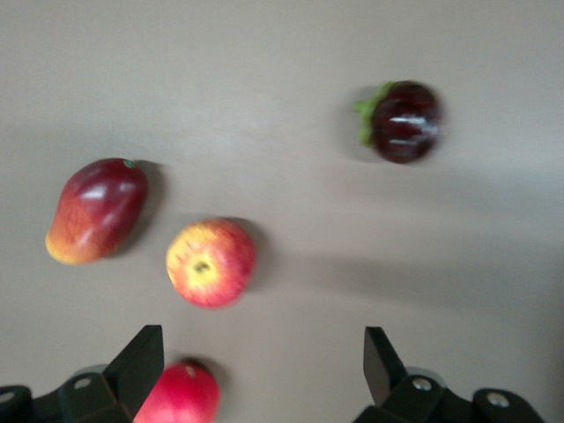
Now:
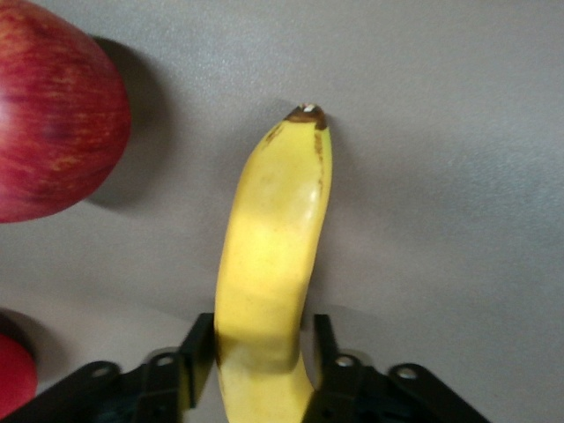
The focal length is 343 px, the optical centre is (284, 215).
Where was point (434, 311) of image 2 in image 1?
[416, 312]
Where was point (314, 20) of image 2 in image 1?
[324, 193]
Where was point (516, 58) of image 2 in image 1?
[416, 191]
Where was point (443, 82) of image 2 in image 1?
[387, 206]
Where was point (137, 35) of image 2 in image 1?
[249, 213]
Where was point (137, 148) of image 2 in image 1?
[255, 261]
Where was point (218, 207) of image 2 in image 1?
[297, 281]
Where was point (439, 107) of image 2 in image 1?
[389, 217]
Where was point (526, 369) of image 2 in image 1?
[474, 334]
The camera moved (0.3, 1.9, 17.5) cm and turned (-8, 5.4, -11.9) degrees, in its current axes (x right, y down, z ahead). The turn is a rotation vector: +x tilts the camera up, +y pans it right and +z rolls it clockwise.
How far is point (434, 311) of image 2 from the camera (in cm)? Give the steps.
Match in image 1: (416, 312)
Lens distortion: small
Corrected for the turn = (416, 312) rotated by (8, -5.4, 11.9) degrees = (360, 280)
Disparity in x = 360 - 434 = -74 px
Pixels from centre = 360 - 284 = 76 px
Depth = (focal length * move right - pixels from centre * move ahead) / disparity = (343 * 0.3 - 76 * 17.5) / (-74) = (102.9 - 1330) / (-74) = -1227.1 / (-74) = 16.6 cm
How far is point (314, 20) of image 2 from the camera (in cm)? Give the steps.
Match in image 1: (324, 193)
Lens distortion: small
Corrected for the turn = (324, 193) rotated by (8, -5.4, 11.9) degrees = (301, 150)
Disparity in y = 150 - 20 = 130 px
Pixels from centre = 150 - 215 = -65 px
Depth = (focal length * move down - pixels from centre * move ahead) / disparity = (343 * 1.9 - (-65) * 17.5) / 130 = (651.7 - (-1137.5)) / 130 = 1789.2 / 130 = 13.8 cm
